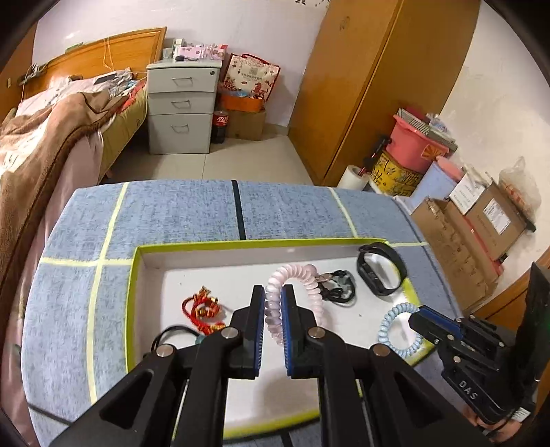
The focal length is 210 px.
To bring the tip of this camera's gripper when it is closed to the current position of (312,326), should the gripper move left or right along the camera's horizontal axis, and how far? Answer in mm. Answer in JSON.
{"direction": "right", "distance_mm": 18}

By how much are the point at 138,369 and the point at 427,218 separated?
31.35 inches

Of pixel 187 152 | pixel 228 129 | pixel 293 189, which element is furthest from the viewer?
pixel 228 129

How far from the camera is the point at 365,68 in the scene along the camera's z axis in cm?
64.2

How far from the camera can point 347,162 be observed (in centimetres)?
101.4

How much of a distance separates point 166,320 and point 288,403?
124 mm

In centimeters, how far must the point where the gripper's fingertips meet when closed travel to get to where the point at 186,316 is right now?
8.6

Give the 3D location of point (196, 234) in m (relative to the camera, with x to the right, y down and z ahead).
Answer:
(-0.080, -0.002, 0.217)

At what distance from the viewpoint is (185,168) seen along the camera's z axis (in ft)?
3.568

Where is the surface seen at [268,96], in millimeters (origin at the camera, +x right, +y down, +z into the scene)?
(-24, -976, 1234)

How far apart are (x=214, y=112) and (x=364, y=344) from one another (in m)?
1.373

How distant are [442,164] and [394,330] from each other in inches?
36.78

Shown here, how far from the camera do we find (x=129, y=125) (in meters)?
0.727

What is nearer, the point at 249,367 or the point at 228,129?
the point at 249,367

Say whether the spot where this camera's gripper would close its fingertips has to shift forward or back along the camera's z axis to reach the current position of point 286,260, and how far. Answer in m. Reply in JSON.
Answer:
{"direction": "forward", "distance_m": 0.089}

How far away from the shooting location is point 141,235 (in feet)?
0.647

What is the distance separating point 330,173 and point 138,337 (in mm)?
1105

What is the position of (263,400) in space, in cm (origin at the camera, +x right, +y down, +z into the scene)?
(-0.6, 13.0, 13.2)

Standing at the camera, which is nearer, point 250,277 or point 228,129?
point 250,277

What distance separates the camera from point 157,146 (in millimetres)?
1061

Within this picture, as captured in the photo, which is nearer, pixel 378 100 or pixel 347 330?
pixel 347 330

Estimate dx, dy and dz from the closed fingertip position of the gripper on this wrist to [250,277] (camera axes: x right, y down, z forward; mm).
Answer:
(-20, 4, 70)

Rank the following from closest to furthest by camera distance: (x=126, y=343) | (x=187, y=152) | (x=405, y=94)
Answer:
1. (x=126, y=343)
2. (x=405, y=94)
3. (x=187, y=152)

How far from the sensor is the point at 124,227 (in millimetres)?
197

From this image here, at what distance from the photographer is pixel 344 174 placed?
1024mm

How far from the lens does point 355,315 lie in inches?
7.86

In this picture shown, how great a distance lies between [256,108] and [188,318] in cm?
144.4
